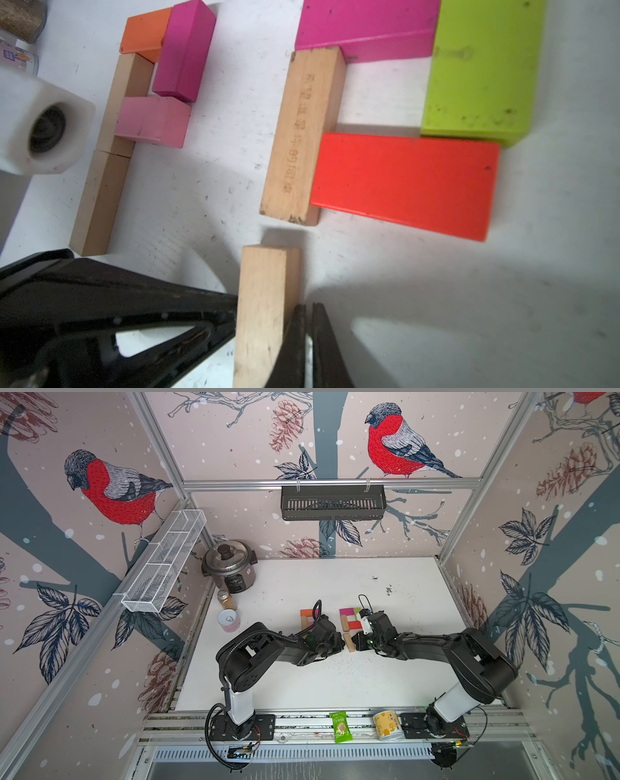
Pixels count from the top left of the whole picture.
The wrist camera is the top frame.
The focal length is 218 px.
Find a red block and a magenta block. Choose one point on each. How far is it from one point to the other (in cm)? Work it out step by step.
Red block: pixel (402, 181), depth ≈ 7.9 cm
Magenta block: pixel (365, 23), depth ≈ 9.2 cm
Offset in the image plane ≈ 6.4 cm
Depth offset = 9.2 − 7.9 = 1.3 cm
Straight-line distance = √(offset in the image plane² + depth offset²) = √(6.4² + 1.3²) = 6.5 cm
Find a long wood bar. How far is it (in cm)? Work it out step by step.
Location: (302, 134)
Edge pixels: (287, 222), (320, 48)
Size in pixels = √((320 − 287)² + (222 − 48)²) = 177 px
True size ≈ 7.5 cm
Depth = focal length × true size / size in pixels = 218 × 7.5 / 177 = 9.2 cm
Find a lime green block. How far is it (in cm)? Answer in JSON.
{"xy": [479, 67], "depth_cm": 7.4}
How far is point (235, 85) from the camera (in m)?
0.138
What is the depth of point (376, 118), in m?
0.100
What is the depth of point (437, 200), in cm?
7.4
